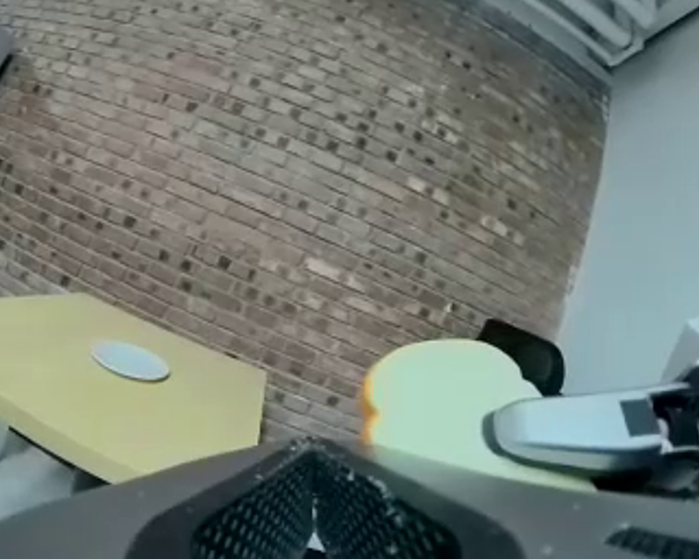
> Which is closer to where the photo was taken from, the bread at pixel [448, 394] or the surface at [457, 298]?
the bread at pixel [448, 394]
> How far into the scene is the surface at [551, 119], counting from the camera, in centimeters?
approx. 133.5 centimeters
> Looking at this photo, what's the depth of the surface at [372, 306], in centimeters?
approx. 118.1 centimeters
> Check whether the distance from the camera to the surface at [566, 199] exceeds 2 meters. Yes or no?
no
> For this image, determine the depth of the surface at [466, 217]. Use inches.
approx. 49.0 inches
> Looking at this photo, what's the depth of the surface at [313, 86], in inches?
approx. 44.8 inches
